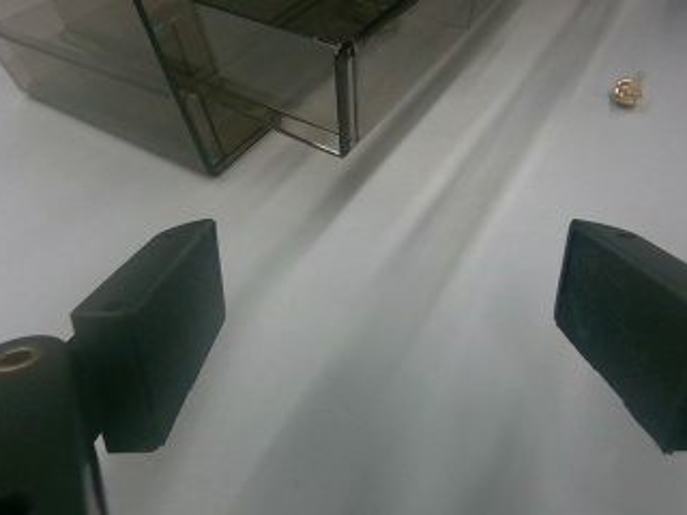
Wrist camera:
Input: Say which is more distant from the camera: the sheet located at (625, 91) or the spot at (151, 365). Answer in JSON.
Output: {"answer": "sheet located at (625, 91)"}
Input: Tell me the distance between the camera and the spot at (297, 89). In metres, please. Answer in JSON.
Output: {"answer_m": 0.124}
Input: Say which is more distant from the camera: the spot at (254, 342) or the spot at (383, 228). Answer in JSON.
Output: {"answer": "spot at (383, 228)"}
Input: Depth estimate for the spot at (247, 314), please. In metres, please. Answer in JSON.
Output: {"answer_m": 0.140}
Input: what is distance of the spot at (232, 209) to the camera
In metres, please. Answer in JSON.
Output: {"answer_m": 0.169}
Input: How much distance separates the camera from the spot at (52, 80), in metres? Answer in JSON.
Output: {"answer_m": 0.200}
